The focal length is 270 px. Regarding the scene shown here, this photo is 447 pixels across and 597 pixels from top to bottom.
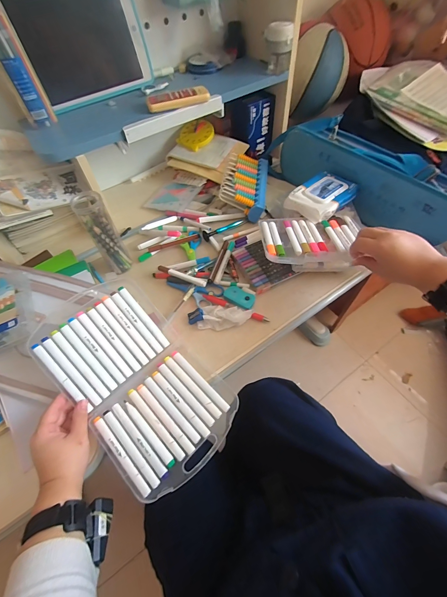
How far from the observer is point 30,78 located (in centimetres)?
48.7

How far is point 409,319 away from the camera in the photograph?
1.142 m

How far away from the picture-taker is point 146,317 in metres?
0.502

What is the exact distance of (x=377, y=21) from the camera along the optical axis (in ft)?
2.387

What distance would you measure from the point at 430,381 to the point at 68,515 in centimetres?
117.0

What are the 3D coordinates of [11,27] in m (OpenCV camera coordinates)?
(-0.350, -0.446, 0.442)

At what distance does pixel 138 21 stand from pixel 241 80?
250 millimetres

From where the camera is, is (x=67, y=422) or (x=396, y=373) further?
(x=396, y=373)

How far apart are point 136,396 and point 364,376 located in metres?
0.887

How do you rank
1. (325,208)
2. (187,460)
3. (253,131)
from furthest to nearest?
(253,131) > (325,208) > (187,460)

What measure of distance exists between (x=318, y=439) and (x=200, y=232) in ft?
1.642

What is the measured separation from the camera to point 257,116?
29.18 inches

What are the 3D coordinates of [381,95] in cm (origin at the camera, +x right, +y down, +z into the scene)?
(41.1, -52.7, 70.3)

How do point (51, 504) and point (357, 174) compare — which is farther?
point (357, 174)

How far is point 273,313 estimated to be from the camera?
538mm

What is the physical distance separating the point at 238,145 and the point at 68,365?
68.7 centimetres

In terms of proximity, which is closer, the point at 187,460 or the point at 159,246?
the point at 187,460

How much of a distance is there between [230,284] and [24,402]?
425 mm

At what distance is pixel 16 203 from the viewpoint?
52.5 centimetres

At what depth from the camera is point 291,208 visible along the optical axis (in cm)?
60.0

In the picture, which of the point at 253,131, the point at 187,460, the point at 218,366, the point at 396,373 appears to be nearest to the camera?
the point at 187,460

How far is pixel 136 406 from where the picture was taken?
44.9 centimetres

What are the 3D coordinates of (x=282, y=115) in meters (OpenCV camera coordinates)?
(0.163, -0.508, 0.748)
